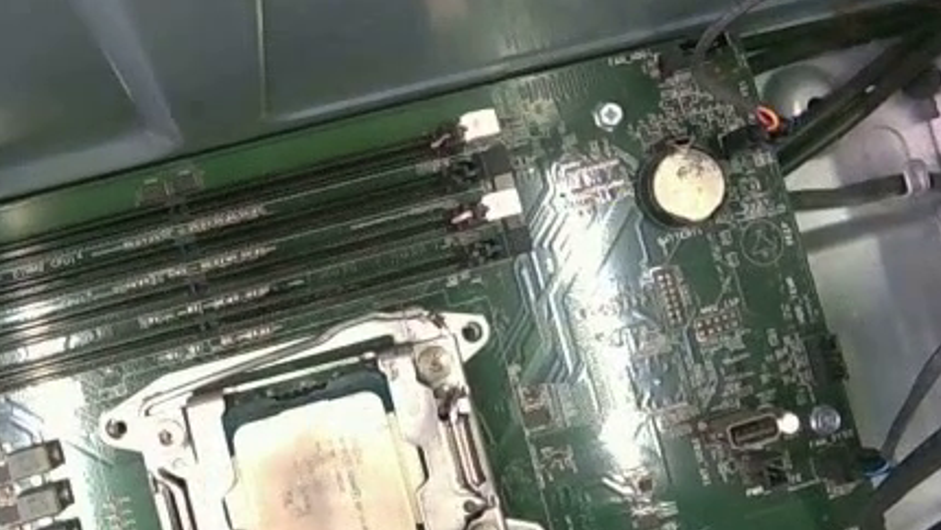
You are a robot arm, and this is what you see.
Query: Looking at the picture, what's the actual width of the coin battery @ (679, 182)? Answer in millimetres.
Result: 24
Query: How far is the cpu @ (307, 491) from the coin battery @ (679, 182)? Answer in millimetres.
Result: 127
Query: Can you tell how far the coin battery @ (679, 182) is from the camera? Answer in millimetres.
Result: 231
